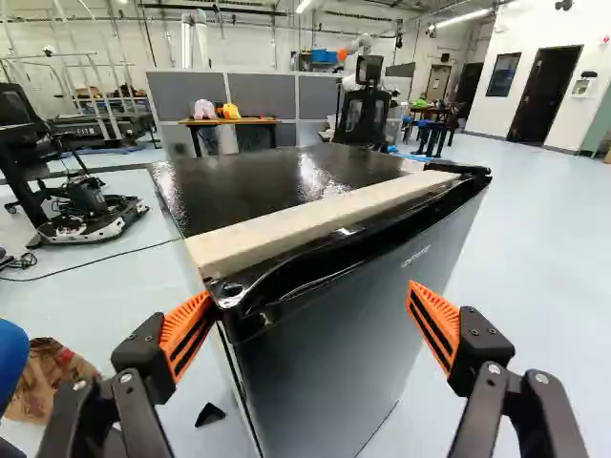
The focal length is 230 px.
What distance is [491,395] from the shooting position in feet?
0.30

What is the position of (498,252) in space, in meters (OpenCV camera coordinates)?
(1.273, 0.097, 1.563)

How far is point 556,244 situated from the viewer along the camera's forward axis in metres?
1.66

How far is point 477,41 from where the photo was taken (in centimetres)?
630.3

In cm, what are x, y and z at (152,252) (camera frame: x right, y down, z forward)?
(-107.0, 9.3, 149.7)

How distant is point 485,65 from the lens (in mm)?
5809

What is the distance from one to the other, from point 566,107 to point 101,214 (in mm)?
7626

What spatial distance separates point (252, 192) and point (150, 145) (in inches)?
229.43

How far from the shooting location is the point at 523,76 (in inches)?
198.11

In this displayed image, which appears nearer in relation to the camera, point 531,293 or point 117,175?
point 531,293

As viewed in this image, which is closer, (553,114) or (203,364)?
(203,364)

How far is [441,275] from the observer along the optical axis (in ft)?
1.34

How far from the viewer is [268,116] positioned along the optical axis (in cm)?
285.0

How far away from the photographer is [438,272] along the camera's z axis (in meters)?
0.39

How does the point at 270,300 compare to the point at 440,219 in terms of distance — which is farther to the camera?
the point at 440,219

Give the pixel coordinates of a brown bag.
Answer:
(50, 378)

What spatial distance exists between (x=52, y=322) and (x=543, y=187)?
15.036 ft

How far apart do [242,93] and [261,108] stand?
0.25 metres

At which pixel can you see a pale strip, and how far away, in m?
(305, 216), 0.232 m
